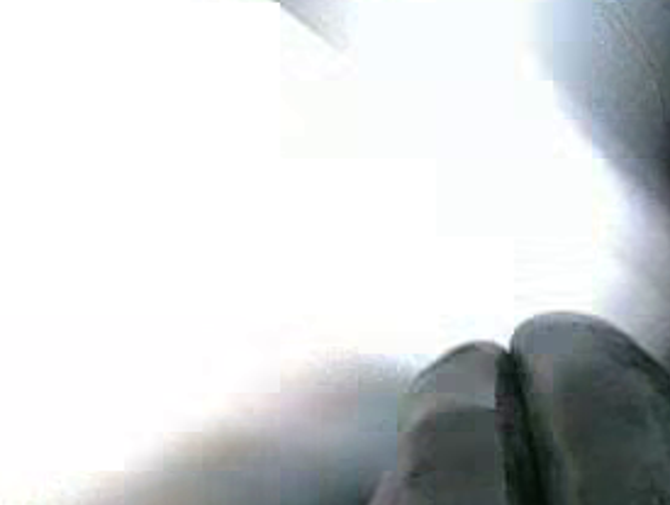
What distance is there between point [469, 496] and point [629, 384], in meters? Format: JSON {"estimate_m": 0.017}
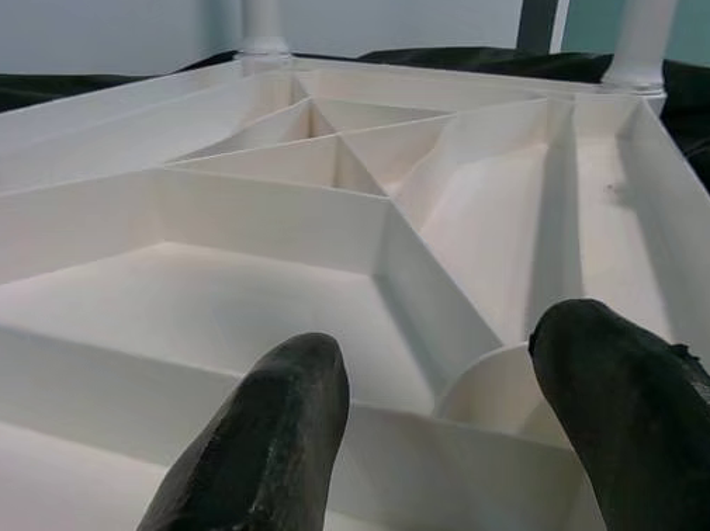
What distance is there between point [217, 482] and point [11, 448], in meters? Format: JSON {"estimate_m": 0.112}
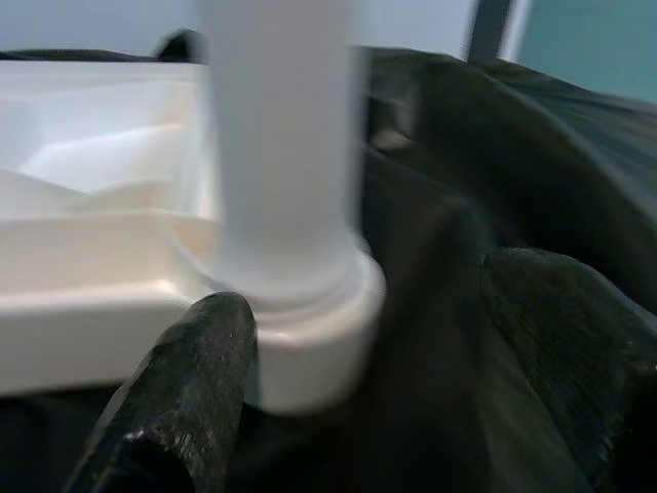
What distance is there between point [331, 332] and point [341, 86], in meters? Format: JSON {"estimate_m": 0.061}
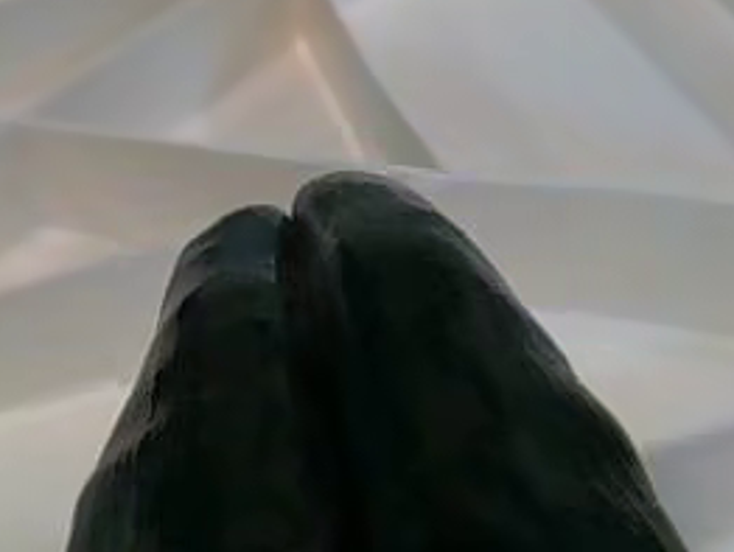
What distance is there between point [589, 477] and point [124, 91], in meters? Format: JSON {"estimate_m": 0.205}
